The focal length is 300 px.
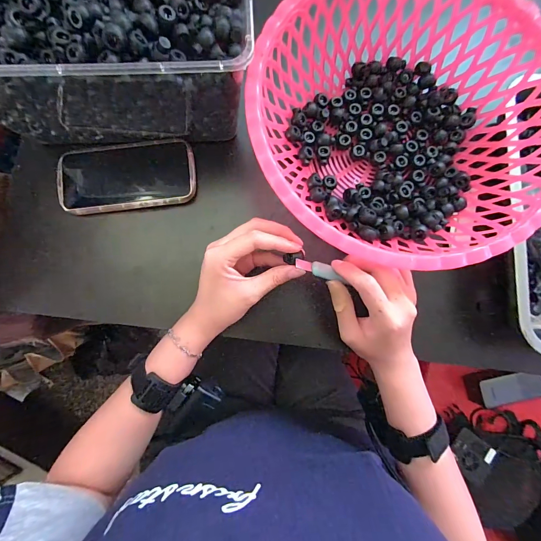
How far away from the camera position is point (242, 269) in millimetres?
315

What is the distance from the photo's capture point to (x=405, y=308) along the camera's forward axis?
0.882 ft

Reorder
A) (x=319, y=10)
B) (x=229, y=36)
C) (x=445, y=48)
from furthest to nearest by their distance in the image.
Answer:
(x=445, y=48) > (x=319, y=10) > (x=229, y=36)

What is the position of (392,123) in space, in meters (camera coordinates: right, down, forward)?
(0.145, -0.176, 0.358)

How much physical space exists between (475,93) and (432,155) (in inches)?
3.41

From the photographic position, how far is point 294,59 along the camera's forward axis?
322 millimetres

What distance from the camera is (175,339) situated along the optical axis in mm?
301

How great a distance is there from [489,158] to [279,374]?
408 millimetres

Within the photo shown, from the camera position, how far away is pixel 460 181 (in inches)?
13.26

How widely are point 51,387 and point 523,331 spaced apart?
4.398ft

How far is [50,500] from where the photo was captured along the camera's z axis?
25.4cm

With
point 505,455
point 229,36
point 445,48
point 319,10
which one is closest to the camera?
point 229,36

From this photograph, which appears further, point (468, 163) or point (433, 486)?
point (468, 163)

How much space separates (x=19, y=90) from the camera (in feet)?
0.817

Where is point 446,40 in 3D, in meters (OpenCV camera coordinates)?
(0.200, -0.262, 0.340)

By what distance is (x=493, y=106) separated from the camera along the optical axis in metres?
0.336

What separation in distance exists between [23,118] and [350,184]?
14.07 inches

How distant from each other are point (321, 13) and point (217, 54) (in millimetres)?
141

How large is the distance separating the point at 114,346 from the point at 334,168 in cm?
87.6

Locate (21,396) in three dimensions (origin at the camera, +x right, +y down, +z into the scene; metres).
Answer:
(-0.861, 0.435, 1.015)

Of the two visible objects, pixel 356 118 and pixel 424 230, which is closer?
pixel 424 230

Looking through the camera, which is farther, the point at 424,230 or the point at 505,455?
the point at 505,455

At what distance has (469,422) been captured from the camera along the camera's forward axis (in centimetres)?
62.3
